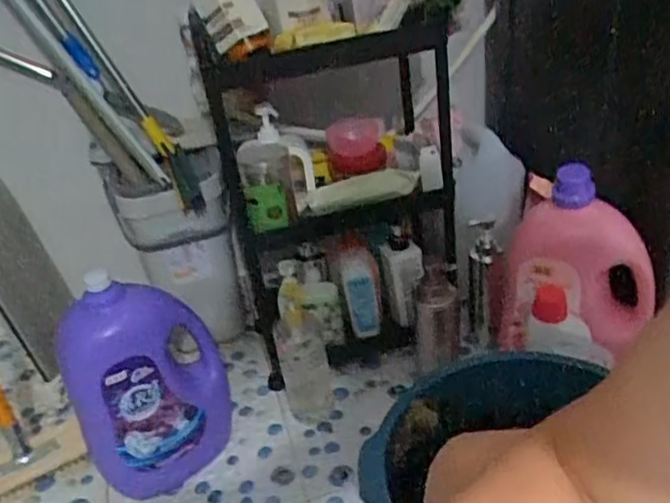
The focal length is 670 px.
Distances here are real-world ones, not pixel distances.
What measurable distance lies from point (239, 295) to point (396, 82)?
515 mm

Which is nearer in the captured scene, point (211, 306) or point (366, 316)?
point (366, 316)

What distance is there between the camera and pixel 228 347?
1.277m

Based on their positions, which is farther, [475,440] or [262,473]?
[262,473]

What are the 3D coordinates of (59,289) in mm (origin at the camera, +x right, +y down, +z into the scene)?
(-510, 70, 1239)

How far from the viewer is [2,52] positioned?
1.189 metres

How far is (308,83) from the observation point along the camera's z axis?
1.168m

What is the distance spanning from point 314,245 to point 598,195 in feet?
1.472

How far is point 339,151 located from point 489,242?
314mm

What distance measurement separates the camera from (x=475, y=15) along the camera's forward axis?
1296mm

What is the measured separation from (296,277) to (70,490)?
0.486 m

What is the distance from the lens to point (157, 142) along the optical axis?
3.785ft

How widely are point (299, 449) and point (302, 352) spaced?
159 millimetres

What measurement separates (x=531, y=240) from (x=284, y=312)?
39.2 centimetres

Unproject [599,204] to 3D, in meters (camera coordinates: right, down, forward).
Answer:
(0.398, -0.071, 1.005)

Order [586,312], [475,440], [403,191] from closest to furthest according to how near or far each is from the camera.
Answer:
[475,440] < [586,312] < [403,191]

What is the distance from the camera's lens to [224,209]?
49.06 inches

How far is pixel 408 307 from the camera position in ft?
3.925

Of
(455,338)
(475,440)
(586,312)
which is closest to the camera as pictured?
(475,440)

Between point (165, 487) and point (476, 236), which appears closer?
point (165, 487)

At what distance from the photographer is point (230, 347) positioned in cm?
129.5

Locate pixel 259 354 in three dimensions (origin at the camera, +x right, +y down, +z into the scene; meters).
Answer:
(-0.140, 0.191, 1.236)

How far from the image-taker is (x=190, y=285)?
1246 millimetres
